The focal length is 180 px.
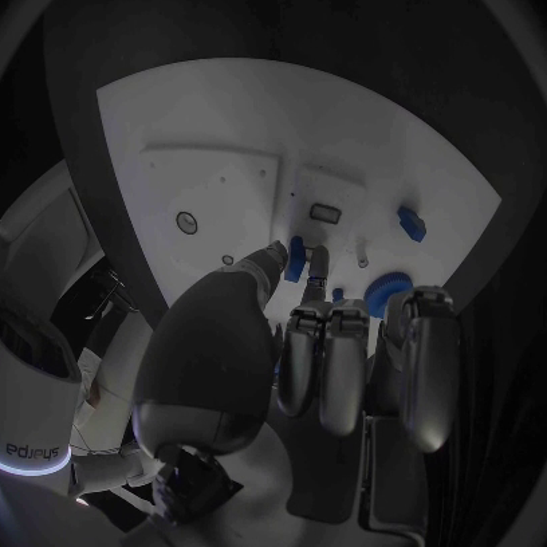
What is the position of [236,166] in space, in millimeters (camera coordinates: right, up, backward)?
(-26, 61, -119)

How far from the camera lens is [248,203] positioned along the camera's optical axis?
13.6 centimetres

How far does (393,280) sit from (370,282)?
1.01 inches

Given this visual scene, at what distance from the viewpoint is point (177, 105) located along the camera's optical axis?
0.097 metres

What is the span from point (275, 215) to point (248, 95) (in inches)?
3.03

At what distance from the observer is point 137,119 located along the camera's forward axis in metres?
0.100

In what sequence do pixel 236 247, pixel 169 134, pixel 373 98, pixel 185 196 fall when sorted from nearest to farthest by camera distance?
pixel 373 98 → pixel 169 134 → pixel 185 196 → pixel 236 247

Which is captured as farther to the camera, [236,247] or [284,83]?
[236,247]

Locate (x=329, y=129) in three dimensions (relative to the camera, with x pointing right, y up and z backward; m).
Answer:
(0.037, 0.078, -0.104)

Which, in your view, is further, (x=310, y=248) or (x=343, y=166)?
(x=310, y=248)

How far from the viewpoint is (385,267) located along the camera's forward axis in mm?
168

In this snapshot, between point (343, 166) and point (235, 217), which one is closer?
point (343, 166)

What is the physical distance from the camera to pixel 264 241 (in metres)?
0.158

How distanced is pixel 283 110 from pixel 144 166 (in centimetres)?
11.5

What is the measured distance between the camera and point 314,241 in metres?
0.152

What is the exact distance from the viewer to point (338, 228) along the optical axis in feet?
0.463

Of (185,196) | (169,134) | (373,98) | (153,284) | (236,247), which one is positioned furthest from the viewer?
(153,284)

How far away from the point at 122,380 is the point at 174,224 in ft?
4.676

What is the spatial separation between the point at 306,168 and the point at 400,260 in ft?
0.411

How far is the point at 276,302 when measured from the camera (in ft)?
0.732

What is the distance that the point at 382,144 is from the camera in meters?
0.103

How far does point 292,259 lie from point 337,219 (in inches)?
1.73

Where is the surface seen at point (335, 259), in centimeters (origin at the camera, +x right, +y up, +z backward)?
(5.7, 1.1, -16.1)
